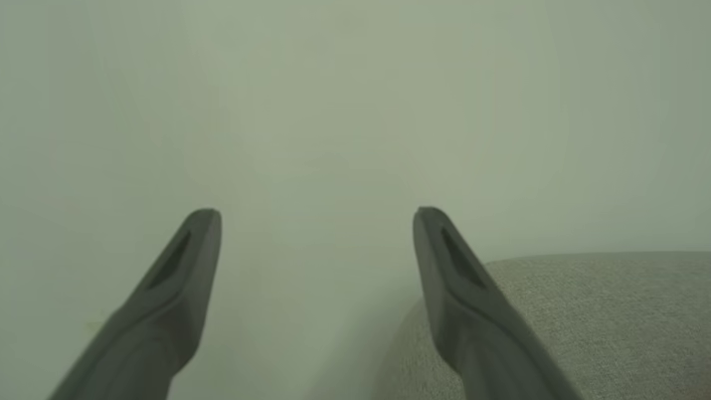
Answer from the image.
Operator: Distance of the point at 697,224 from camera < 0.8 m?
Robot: yes
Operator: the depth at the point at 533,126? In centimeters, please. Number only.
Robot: 35.7
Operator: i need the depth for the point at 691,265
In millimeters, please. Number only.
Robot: 315
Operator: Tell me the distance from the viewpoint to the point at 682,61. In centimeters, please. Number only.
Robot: 34.2
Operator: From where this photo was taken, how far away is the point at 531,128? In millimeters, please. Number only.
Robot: 357
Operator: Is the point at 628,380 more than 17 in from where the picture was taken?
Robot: no
